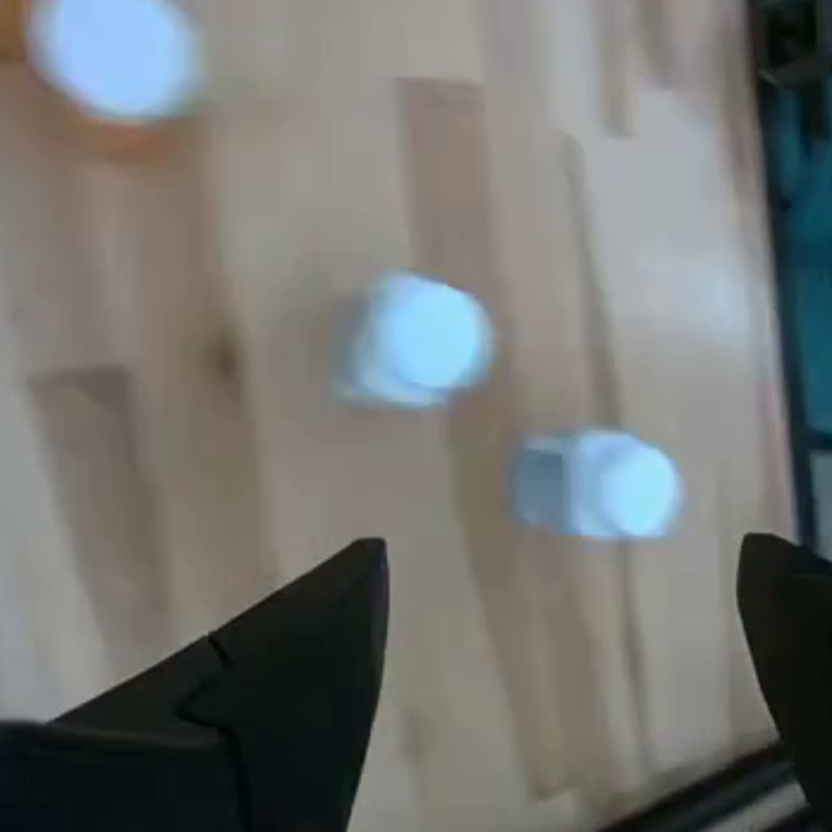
**Between the white cap at (115, 51) and the white bottle at (594, 479), which would max() with key set to pixel x return, the white bottle at (594, 479) or the white cap at (115, 51)?**
The white bottle.

**If the photo were a map with north at the top, would the white bottle at (594, 479) be south of the white cap at (115, 51)?**
Yes.

**If you number the objects in this photo along a horizontal line so that the white bottle at (594, 479) gets a smaller number than the white cap at (115, 51), do you start counting from the right or left?**
Right.

